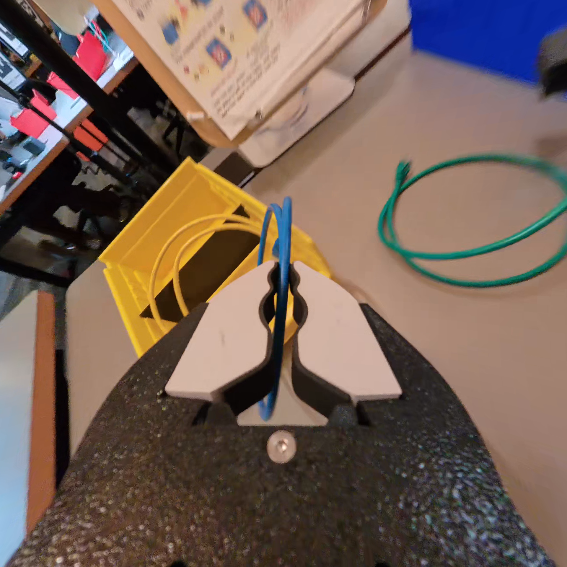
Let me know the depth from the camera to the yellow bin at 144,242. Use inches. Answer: About 15.4 in from the camera.
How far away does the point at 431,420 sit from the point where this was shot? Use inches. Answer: 2.3 in or so.
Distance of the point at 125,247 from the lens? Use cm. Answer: Roughly 37.7 cm from the viewpoint.
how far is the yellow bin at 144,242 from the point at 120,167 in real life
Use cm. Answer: Approximately 262.2 cm.
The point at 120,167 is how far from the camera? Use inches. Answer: I'd estimate 92.3 in.
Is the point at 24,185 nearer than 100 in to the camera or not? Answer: yes
